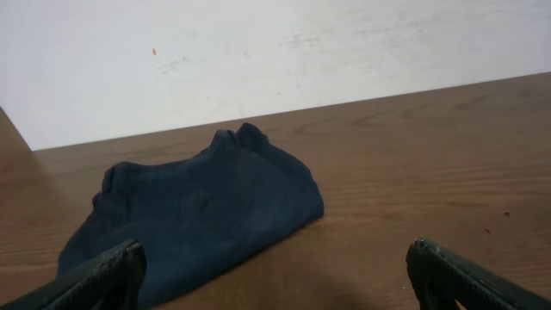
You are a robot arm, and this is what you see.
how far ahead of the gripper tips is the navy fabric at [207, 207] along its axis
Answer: approximately 19 cm
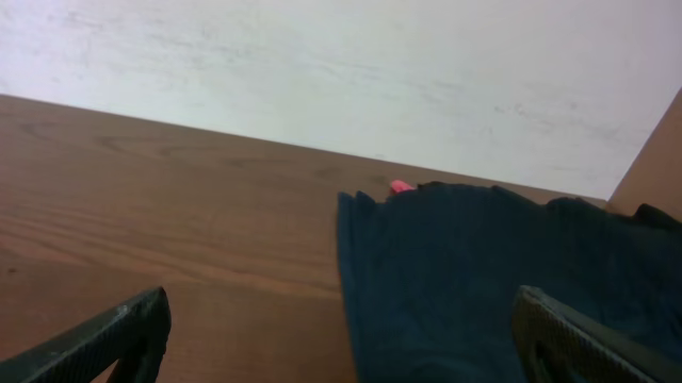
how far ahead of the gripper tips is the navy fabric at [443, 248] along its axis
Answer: approximately 26 cm
